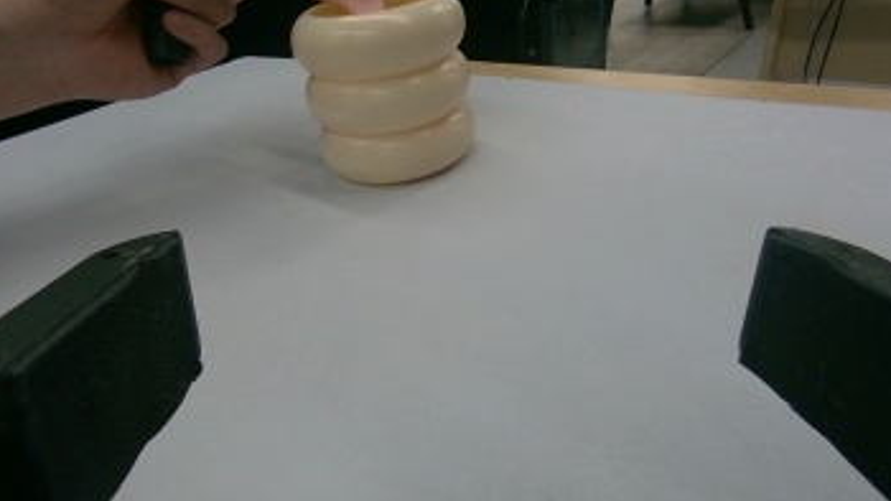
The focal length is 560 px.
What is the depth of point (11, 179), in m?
0.449
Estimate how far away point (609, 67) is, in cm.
274.9
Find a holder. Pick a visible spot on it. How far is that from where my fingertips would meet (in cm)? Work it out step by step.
Where the fingertips would meet: pixel (472, 291), depth ~ 11.2 cm
Holder: pixel (388, 80), depth ~ 30.6 cm
Forward = object depth - fingertip depth = 30.6 - 11.2 = 19.4 cm
Right of the fingertips ~ -3.1 cm
Down from the fingertips ~ -10.6 cm
Distance = sqrt(forward**2 + right**2 + down**2) = sqrt(19.4**2 + (-3.1)**2 + (-10.6)**2) = 22.3 cm
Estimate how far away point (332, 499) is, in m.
0.168
